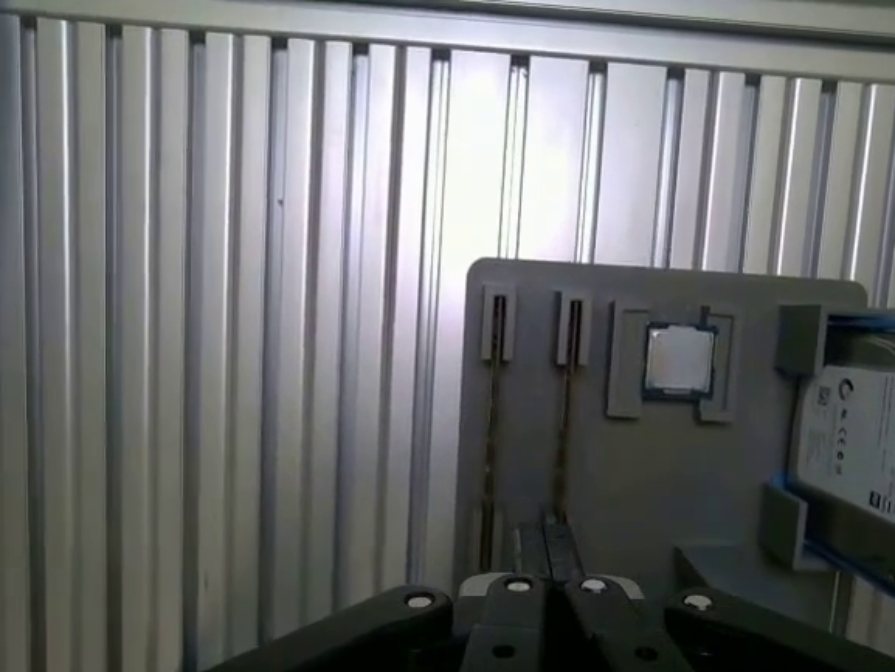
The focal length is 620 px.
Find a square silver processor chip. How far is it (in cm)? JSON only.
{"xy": [680, 349], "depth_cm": 29.9}
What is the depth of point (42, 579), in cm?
32.1
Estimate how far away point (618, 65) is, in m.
0.302
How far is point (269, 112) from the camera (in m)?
0.300
